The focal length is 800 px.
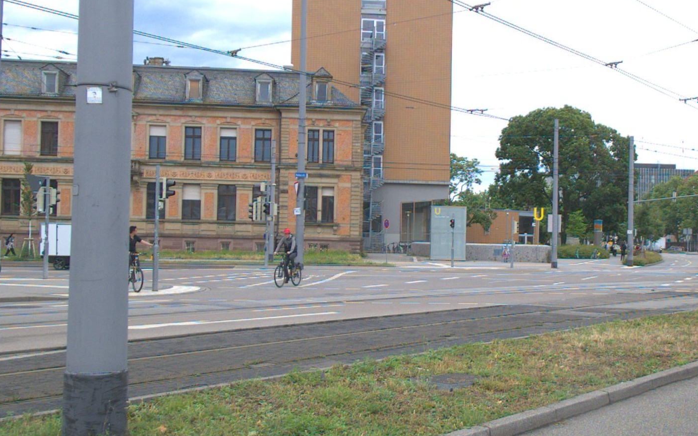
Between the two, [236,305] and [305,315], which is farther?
[236,305]

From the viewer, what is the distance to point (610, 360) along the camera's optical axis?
9.07 meters

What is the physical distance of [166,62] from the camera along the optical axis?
66.7 meters

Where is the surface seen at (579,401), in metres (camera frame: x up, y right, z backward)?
(-1.53, 2.01, -6.89)

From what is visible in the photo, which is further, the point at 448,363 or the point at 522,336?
the point at 522,336

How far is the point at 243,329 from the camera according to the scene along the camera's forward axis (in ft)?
41.0

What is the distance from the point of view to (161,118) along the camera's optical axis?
60.7 metres

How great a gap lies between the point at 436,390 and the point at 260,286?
20.6 m

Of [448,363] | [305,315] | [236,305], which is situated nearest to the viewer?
[448,363]

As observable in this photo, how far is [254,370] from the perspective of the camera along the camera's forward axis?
8946mm

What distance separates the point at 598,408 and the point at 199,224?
55.4 meters

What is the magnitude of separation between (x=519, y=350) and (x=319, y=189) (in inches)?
2007

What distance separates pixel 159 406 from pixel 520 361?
4.29 meters

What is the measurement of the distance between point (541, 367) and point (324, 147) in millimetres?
59517

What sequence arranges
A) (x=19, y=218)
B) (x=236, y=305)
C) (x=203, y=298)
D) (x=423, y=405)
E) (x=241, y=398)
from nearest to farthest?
(x=423, y=405), (x=241, y=398), (x=236, y=305), (x=203, y=298), (x=19, y=218)

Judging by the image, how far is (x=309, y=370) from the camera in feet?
26.3

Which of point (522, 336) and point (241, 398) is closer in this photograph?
point (241, 398)

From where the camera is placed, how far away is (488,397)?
6.99 metres

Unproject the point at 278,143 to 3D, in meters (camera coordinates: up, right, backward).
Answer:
(5.38, -5.33, -61.16)

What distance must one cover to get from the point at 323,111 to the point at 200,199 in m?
11.3

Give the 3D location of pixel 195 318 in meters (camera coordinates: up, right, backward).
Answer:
(-1.75, -2.80, -14.72)

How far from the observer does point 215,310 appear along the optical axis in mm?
16642

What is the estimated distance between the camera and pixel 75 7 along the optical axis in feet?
17.0
